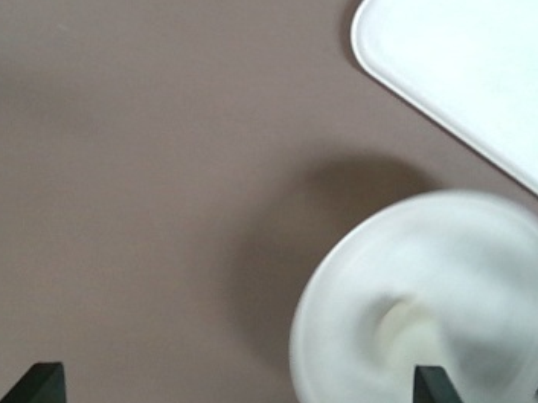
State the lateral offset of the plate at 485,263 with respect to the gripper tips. right: 0.178 m
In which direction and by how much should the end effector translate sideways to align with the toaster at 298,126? I don't see a toaster.
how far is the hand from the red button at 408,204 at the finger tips I can't tell, because I don't see any red button.
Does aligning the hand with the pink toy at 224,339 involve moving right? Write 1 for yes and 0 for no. I'd need a view that shows the pink toy, and this one doesn't.
